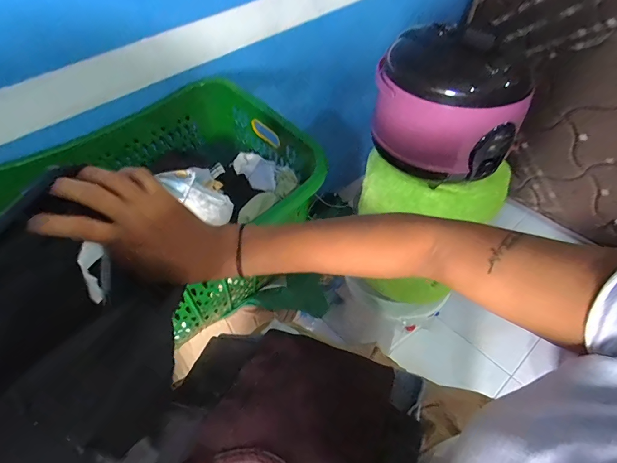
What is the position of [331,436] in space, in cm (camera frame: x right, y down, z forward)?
(2.6, 22.8, 40.2)

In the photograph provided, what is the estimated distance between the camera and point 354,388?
0.434 metres

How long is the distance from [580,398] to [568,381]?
0.015 meters

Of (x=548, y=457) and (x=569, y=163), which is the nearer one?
(x=548, y=457)

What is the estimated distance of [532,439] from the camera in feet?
0.777

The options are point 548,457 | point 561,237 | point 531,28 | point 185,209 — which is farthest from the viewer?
point 561,237

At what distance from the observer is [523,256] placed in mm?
281

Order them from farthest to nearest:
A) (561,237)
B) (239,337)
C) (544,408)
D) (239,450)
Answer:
(561,237) → (239,337) → (239,450) → (544,408)

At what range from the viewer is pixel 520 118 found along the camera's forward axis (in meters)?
0.537

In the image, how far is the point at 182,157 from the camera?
2.921 feet

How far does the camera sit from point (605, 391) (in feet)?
0.718

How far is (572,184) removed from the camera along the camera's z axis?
1282 millimetres

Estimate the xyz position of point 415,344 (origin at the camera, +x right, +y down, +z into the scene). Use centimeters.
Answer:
(31.6, 33.5, 106.2)

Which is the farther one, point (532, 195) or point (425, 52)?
point (532, 195)

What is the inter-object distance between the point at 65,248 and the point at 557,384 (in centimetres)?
37.9

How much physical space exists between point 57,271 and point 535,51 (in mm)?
1525

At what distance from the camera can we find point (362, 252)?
355mm

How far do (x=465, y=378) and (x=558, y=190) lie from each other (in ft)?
2.592

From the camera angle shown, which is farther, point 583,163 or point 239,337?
point 583,163

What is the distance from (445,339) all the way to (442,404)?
58.1 centimetres

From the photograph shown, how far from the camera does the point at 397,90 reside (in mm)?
557

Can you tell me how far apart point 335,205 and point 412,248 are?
3.395 ft

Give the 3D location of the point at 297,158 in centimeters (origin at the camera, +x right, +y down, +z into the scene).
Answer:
(-2.2, -14.7, 73.0)
